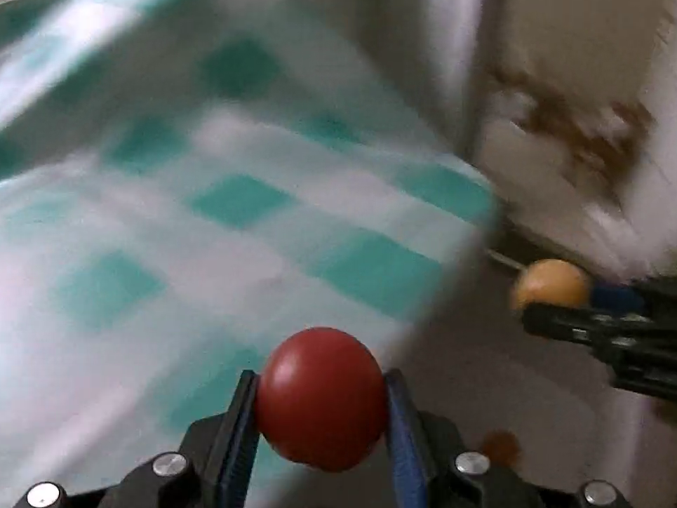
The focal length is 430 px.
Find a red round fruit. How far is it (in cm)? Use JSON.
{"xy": [323, 393], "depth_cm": 10.3}
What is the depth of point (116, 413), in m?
0.165
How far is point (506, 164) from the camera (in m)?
1.935
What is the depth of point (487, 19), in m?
1.045
